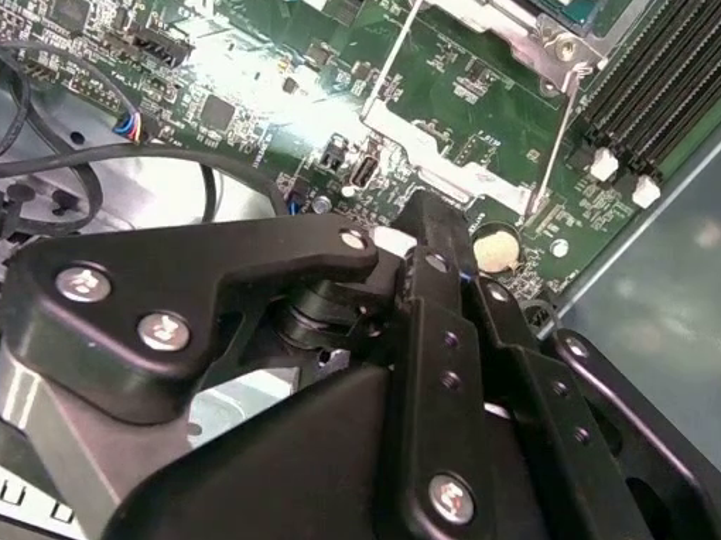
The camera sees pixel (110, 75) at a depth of 8 in.
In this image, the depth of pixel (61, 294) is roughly 3 in.
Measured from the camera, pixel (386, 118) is 8 in away.
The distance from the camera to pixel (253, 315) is 4 in.
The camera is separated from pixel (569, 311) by 10 in.
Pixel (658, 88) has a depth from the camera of 8 in.
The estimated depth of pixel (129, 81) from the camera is 8 in.
